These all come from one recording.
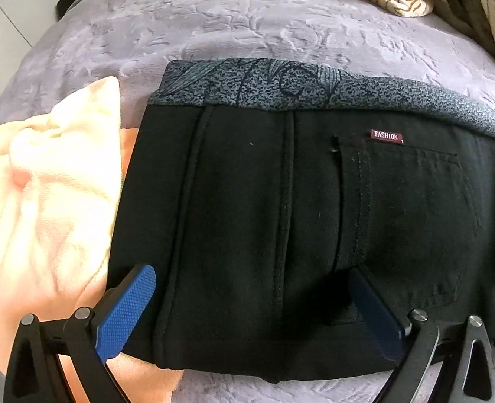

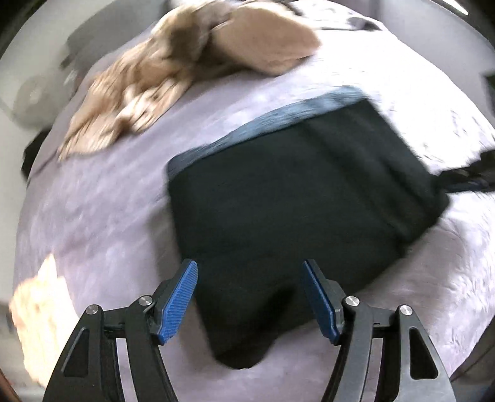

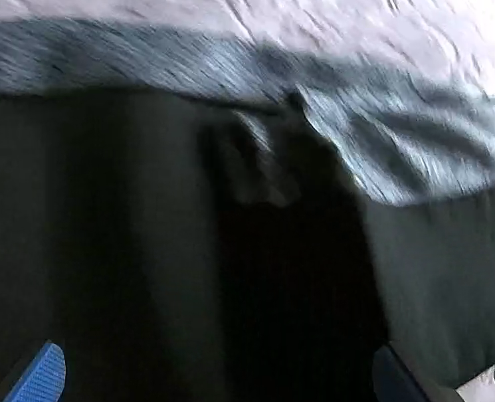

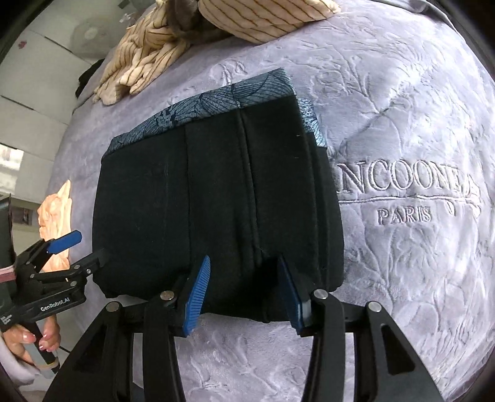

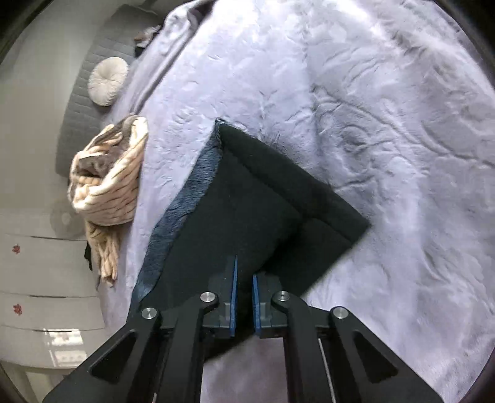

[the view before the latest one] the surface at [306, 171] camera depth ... 120 millimeters
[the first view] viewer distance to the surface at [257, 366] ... 89 millimeters
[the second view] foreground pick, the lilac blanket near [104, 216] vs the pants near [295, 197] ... The pants
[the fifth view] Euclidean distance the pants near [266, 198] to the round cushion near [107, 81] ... 1409 millimeters
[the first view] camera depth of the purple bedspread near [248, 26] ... 167 millimeters
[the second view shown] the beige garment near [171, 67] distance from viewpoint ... 342 millimeters
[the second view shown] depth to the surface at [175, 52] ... 319 millimeters
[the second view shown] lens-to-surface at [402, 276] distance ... 144 millimeters
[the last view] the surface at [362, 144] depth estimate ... 102 millimeters
